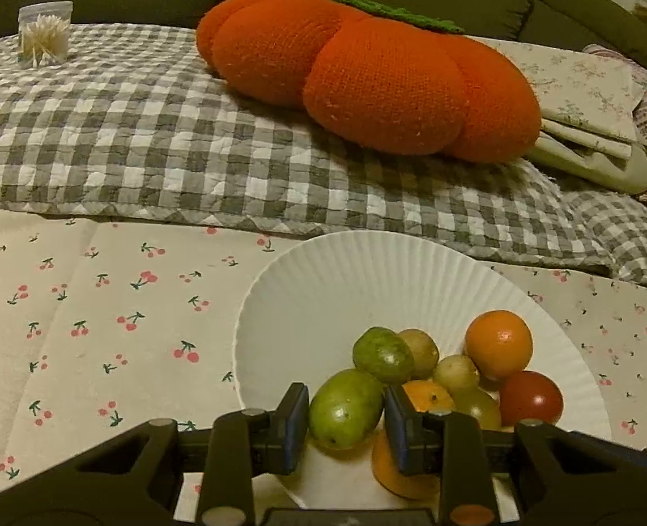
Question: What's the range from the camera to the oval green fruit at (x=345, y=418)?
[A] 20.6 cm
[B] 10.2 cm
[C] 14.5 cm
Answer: [C]

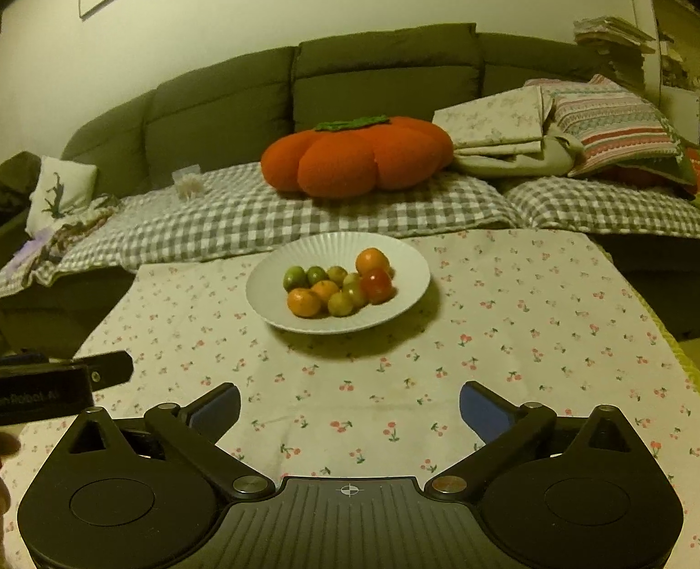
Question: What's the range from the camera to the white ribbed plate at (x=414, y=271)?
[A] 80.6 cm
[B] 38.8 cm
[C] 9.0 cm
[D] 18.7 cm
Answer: [B]

